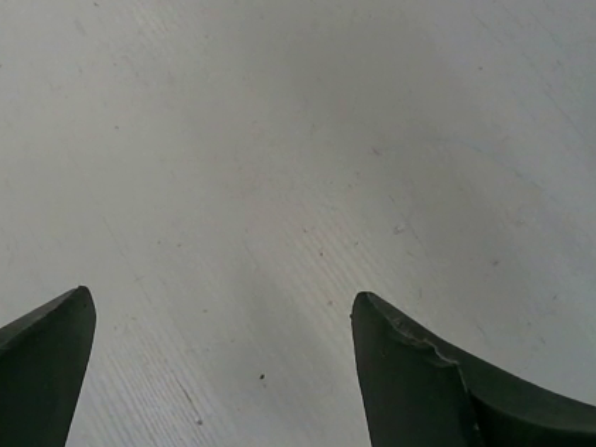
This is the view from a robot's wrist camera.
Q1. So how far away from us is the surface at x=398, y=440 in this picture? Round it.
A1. Close to 11 cm.

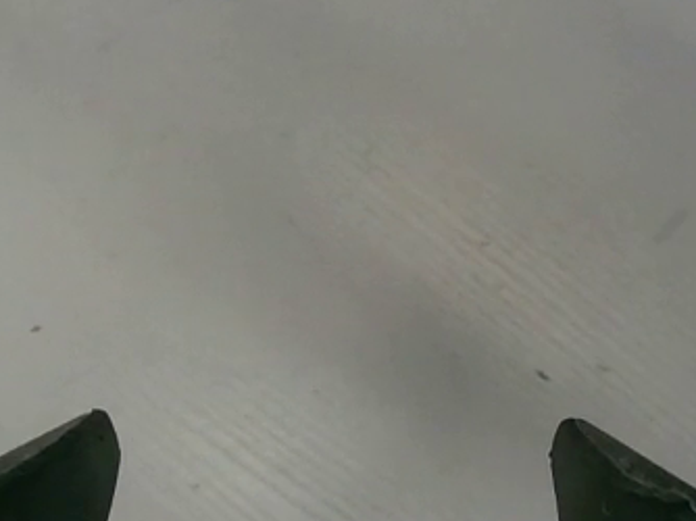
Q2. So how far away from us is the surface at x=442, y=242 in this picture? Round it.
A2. Close to 30 cm.

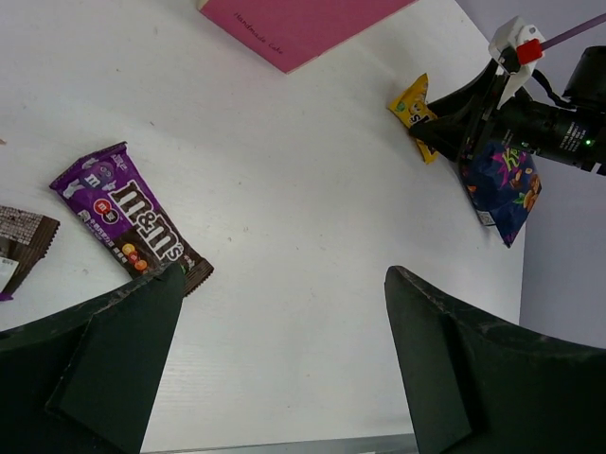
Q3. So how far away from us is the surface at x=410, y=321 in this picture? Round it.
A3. Close to 12 cm.

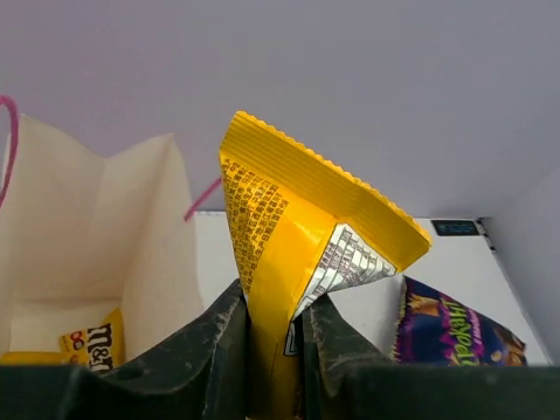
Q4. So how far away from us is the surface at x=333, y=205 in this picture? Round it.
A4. Close to 12 cm.

